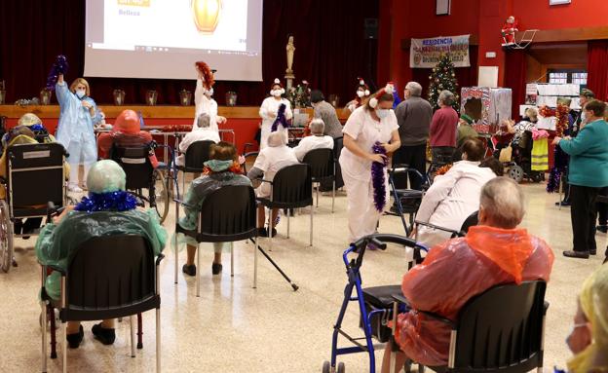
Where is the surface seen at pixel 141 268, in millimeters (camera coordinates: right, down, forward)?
(-755, 381, 3469)

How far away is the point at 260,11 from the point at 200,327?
9.94m

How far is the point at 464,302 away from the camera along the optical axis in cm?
276

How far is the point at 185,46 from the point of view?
513 inches

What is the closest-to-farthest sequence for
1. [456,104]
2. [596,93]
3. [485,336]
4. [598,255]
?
[485,336] < [598,255] < [596,93] < [456,104]

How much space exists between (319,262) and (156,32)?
7.77 m

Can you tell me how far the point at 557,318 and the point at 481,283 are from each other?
241cm

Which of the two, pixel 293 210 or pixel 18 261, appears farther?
pixel 293 210

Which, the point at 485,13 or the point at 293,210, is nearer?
the point at 293,210

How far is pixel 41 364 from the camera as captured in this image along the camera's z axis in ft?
12.7

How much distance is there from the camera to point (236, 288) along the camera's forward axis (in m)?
5.34

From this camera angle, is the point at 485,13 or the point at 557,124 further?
the point at 485,13

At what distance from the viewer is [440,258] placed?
9.14 feet

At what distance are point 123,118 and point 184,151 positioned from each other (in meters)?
1.29

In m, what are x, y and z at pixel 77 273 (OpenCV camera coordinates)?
(-1.02, 0.39, 3.35)

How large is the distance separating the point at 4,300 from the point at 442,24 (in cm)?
1136

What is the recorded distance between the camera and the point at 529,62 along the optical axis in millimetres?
13070

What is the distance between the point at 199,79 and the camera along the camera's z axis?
9523 millimetres

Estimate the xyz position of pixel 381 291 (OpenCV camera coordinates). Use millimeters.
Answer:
(371, 504, 3566)

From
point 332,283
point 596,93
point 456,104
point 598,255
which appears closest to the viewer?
point 332,283

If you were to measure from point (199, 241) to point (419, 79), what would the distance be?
1104cm

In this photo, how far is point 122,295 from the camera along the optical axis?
3445 mm

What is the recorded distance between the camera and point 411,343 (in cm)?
295
